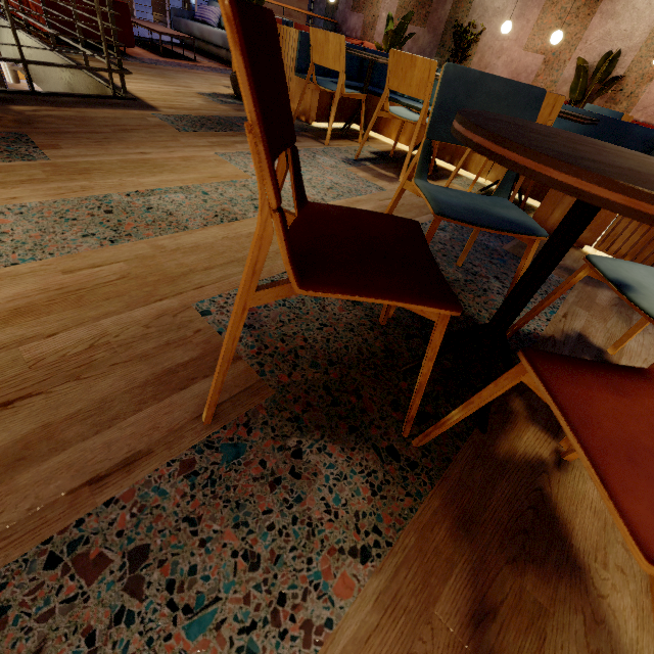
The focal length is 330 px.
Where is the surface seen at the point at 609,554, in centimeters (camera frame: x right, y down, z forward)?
(74, 59, 85)

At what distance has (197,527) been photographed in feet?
2.34

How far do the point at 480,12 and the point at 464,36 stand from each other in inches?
22.4

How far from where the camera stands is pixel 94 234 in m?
1.42

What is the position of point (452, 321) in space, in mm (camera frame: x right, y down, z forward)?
(570, -26, 1488)

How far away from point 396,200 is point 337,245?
36.3 inches

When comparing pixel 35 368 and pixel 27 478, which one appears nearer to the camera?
pixel 27 478

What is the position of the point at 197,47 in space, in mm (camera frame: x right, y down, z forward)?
(-2568, -5552, 6496)

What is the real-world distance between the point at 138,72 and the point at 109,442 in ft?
16.9

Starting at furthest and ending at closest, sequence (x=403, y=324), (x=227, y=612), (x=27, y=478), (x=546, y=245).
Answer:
1. (x=403, y=324)
2. (x=546, y=245)
3. (x=27, y=478)
4. (x=227, y=612)

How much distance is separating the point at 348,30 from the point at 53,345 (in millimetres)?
12033

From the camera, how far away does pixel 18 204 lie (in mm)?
1470

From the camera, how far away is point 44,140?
203 centimetres

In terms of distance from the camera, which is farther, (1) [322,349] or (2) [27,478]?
(1) [322,349]

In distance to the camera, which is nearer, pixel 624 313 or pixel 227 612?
pixel 227 612

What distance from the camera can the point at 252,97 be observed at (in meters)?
0.45

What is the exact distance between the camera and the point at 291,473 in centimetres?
84

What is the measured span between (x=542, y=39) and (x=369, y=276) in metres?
9.40

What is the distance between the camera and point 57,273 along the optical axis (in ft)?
3.94

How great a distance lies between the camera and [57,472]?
736 millimetres

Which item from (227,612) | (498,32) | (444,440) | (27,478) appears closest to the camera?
(227,612)

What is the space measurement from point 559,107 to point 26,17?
626 cm

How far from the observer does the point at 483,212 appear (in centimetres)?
126
